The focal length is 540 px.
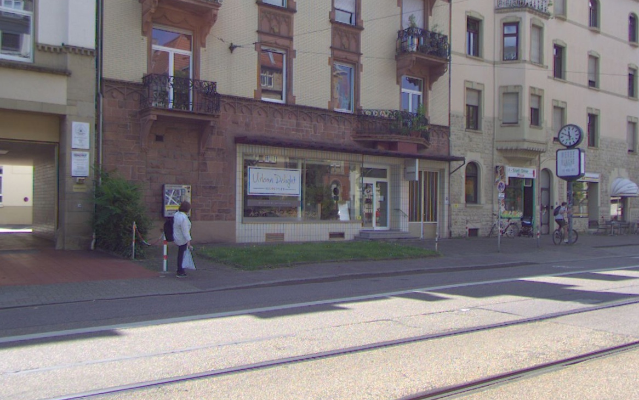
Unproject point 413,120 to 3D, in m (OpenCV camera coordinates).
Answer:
(4.03, -3.31, 23.78)

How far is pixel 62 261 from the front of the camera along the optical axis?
39.1 feet

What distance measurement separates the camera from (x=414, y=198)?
82.8ft

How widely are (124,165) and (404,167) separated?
1236 cm

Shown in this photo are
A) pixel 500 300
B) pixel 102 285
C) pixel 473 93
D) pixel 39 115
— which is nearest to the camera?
pixel 500 300

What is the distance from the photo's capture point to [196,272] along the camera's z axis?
11460 mm

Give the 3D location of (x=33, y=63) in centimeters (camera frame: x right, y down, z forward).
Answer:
(-807, -371, 1463)

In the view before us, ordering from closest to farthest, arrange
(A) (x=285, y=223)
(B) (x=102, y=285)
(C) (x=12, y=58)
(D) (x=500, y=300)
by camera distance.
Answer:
(D) (x=500, y=300)
(B) (x=102, y=285)
(C) (x=12, y=58)
(A) (x=285, y=223)

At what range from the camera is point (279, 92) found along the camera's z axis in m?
20.6

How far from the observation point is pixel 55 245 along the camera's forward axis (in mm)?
15363

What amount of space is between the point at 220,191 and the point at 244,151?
193 centimetres

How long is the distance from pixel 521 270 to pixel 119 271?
9609 millimetres

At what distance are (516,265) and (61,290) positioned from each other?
11.8 metres

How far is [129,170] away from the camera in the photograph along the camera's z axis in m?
16.8

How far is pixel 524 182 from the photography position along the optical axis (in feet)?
100

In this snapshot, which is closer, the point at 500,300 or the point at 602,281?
the point at 500,300

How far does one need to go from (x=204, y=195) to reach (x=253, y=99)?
3896 mm

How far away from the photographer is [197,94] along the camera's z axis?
18.2 metres

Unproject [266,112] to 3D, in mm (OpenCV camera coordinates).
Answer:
(-2010, -3131, 20032)

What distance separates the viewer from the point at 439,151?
25.9m

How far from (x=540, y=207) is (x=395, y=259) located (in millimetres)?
19695

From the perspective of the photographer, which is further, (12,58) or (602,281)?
(12,58)

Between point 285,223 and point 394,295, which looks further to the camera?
point 285,223
